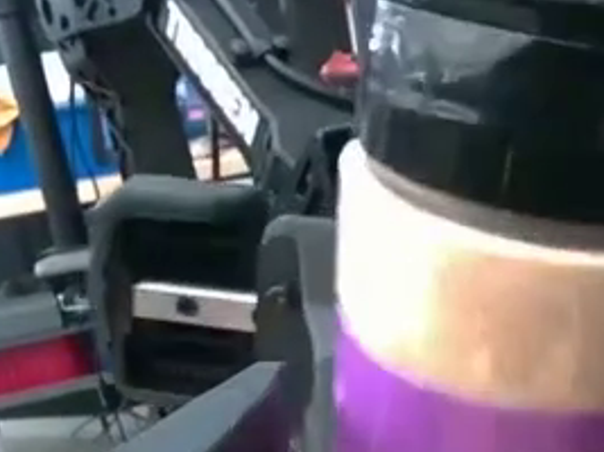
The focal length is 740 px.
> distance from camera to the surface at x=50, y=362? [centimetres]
212.6 cm
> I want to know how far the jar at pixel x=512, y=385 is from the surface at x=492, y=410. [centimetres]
0.4 cm
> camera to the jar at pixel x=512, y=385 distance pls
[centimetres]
7.4 cm
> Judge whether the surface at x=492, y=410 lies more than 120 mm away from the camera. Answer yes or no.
no
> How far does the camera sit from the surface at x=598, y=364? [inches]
2.9 in
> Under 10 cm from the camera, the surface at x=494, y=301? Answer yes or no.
yes
